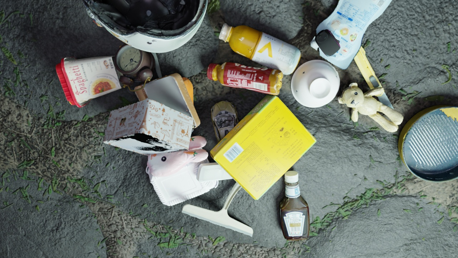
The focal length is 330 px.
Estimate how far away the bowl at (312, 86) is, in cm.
77.8
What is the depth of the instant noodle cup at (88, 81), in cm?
78.6
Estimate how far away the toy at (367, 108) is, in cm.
78.6
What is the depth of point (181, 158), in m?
0.80
